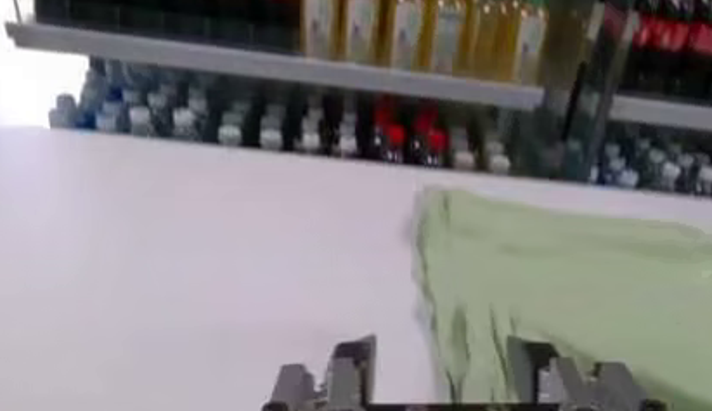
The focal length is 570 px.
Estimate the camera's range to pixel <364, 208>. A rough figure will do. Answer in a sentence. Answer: It's about 0.42 meters away.
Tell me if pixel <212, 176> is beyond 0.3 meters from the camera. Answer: Yes.
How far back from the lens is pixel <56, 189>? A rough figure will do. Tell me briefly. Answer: Roughly 0.41 meters.
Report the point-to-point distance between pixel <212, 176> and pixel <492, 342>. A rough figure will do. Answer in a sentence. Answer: That's roughly 0.25 meters.
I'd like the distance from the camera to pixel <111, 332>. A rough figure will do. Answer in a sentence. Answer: The camera is 0.30 meters from pixel <111, 332>.
